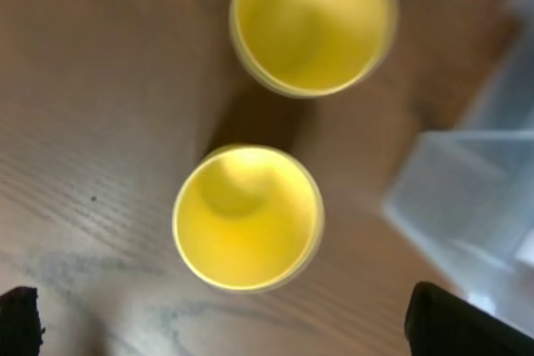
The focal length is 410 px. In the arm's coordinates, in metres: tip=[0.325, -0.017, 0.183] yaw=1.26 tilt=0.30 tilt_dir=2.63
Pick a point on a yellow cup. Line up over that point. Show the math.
Yellow cup: pixel (250, 205)
Spot straight below the gripper: (196, 165)
Error right in the image ≈ 0.038 m
Error up in the image ≈ -0.028 m
Image right, in the arm's axes = (cos(yaw), sin(yaw)) = (cos(1.26), sin(1.26)) = (0.306, 0.952)
Image up, in the arm's axes = (-sin(yaw), cos(yaw)) = (-0.952, 0.306)
Move = error right × image right + error up × image up = 0.038 × (0.306, 0.952) + (-0.028) × (-0.952, 0.306) = (0.038, 0.028) m
New position = tip + move = (0.325, -0.017) + (0.038, 0.028) = (0.363, 0.011) m
Distance to move = √(0.038² + 0.028²) = 0.047 m
Lined up to begin with (within 0.02 m)? 0.047 ≥ 0.02, so no
